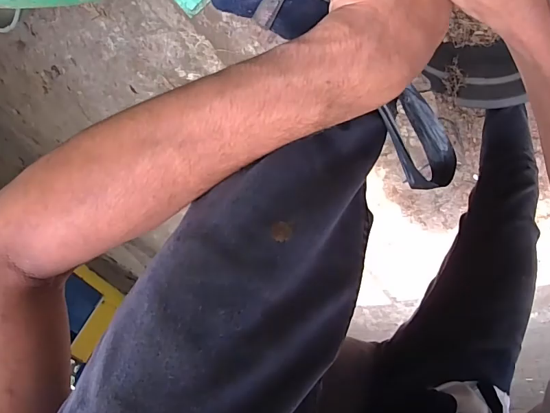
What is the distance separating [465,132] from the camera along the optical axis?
3.903 feet

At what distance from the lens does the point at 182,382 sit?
0.141 metres

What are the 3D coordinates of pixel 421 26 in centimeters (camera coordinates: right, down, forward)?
(9.3, -10.8, 23.1)

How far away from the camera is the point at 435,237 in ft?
5.575

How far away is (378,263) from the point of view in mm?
1954

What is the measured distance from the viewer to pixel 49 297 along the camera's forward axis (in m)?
0.216

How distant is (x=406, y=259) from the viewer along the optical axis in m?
1.850

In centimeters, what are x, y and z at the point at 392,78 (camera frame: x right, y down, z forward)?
(6.8, -7.1, 22.6)

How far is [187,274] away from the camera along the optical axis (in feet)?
0.579

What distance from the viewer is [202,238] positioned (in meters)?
0.193

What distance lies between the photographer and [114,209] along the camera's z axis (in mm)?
212

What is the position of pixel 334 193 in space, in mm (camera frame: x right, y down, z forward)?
(32, -7, 229)
